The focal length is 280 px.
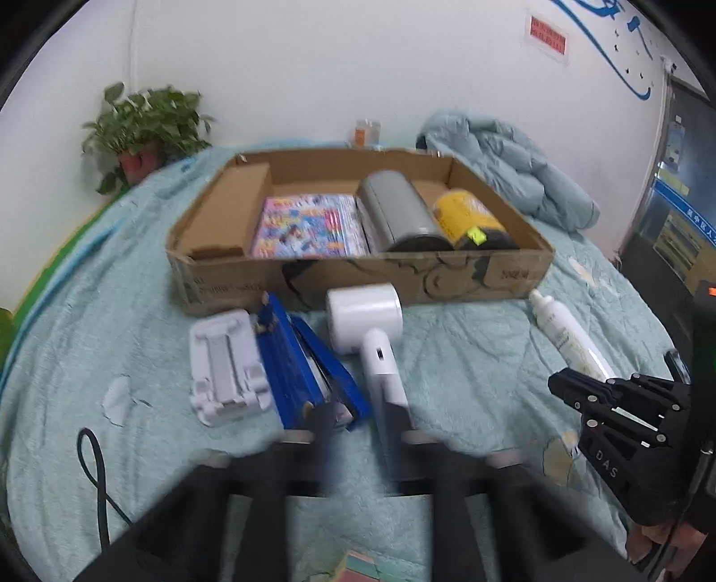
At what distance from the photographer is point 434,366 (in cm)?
24.0

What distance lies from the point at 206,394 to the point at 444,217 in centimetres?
30.5

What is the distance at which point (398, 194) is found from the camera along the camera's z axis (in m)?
0.299

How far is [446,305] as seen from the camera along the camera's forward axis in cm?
29.7

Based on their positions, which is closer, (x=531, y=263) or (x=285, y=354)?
(x=285, y=354)

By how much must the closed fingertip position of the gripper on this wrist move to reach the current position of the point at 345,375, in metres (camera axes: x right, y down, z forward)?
(-0.010, 0.017, 0.083)

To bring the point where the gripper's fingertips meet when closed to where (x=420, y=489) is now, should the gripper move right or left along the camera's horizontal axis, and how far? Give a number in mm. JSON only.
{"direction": "right", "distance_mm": 19}

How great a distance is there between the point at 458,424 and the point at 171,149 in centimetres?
99.5

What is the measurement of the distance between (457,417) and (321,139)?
0.949 metres

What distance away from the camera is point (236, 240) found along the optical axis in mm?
245

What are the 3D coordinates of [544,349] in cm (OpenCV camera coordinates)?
(20.6, 4.4, 25.2)

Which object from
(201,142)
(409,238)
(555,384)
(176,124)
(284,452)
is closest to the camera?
(284,452)

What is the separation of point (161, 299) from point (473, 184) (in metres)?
0.530

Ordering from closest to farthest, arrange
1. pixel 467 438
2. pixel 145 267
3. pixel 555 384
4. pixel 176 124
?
pixel 555 384 → pixel 467 438 → pixel 145 267 → pixel 176 124

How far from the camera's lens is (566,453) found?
0.169 metres

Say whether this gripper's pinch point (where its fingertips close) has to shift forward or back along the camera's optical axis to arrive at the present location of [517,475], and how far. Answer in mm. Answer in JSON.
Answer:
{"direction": "back", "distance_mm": 72}

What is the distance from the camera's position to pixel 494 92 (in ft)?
2.396

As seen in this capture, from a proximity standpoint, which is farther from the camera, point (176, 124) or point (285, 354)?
point (176, 124)

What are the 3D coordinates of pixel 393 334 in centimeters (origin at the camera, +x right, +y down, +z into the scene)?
(2.9, 2.0, 22.4)

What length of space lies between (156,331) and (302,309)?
6.48 inches

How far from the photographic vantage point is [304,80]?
659 mm

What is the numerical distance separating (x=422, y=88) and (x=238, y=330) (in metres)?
1.002

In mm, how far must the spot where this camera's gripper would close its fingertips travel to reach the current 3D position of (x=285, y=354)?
89

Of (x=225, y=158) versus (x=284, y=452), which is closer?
(x=284, y=452)

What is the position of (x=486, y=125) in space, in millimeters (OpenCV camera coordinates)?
(300, -432, 485)

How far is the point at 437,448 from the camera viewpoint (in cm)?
7.8

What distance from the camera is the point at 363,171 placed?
50.3cm
